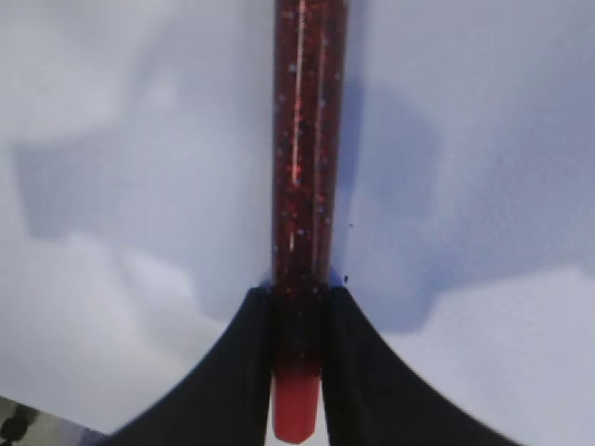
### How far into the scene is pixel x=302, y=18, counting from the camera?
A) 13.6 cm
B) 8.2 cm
B) 8.2 cm

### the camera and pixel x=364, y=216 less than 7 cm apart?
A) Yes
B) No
B) No

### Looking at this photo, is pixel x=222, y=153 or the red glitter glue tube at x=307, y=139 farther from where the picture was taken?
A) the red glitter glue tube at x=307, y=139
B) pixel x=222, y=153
B) pixel x=222, y=153

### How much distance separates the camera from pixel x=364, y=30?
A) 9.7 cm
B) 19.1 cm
A) 9.7 cm

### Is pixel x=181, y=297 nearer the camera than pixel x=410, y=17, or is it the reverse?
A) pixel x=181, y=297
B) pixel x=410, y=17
B) pixel x=410, y=17

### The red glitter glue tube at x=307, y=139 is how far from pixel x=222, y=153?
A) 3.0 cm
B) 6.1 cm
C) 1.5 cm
A) 3.0 cm

